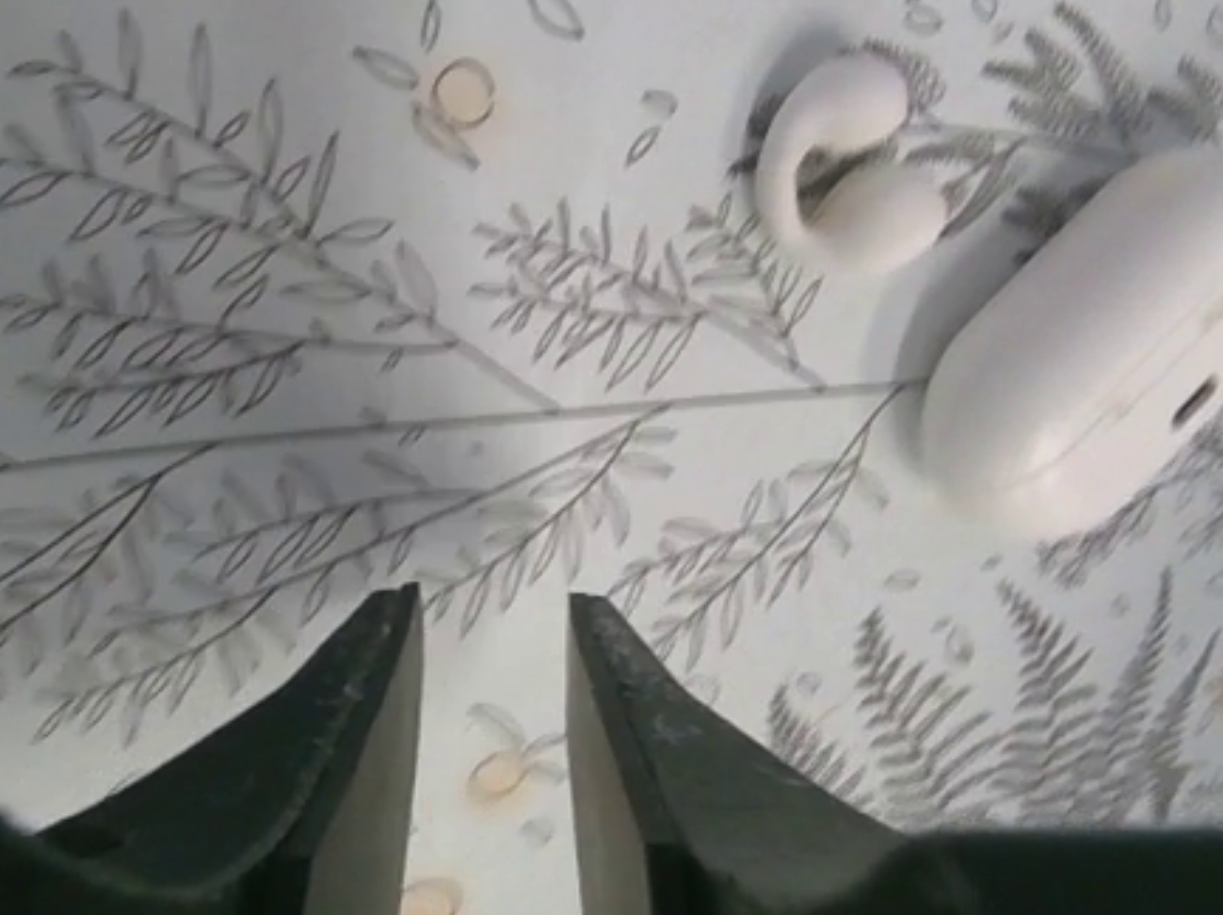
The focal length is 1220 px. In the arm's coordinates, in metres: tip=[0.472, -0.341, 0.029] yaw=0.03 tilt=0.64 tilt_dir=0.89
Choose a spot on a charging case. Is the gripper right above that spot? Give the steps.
Charging case: at (1111, 334)
Going straight down, the gripper lands at: (442, 569)
Error right in the picture ≈ 0.090 m
Error up in the picture ≈ 0.027 m
Picture right, in the arm's axes = (cos(yaw), sin(yaw)) = (cos(0.03), sin(0.03)) = (1.000, 0.030)
Picture up, in the arm's axes = (-sin(yaw), cos(yaw)) = (-0.030, 1.000)
Move = error right * picture right + error up * picture up = 0.090 * (1.000, 0.030) + 0.027 * (-0.030, 1.000) = (0.089, 0.030) m
Target = tip + move = (0.472, -0.341) + (0.089, 0.030) = (0.561, -0.311) m
Distance to move = sqrt(0.089^2 + 0.030^2) = 0.094 m
Lined up (within 0.02 m)? 0.094 >= 0.02, so no
